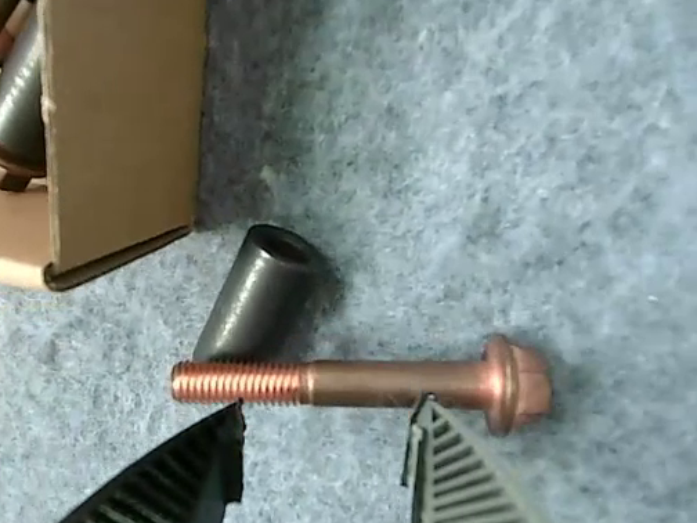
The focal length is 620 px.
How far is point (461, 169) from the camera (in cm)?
12.0
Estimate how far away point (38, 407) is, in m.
0.19
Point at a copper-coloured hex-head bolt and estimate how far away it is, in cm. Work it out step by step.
Pixel: (505, 386)
Endpoints: (172, 384), (549, 384)
Span in pixels = 549 - 172 = 377 px
Physical span: about 7.6 cm
Distance = focal length * physical span / span in pixels = 620 * 7.6 / 377 = 12.5 cm
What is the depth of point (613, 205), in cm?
11.3
